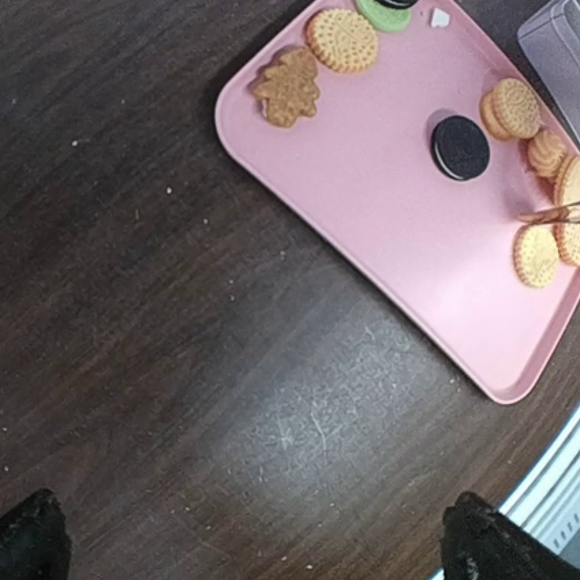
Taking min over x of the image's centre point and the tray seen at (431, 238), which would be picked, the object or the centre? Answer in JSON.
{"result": "the centre"}
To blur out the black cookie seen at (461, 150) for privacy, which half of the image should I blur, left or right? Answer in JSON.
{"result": "right"}
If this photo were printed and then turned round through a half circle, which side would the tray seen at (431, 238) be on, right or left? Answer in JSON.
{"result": "left"}
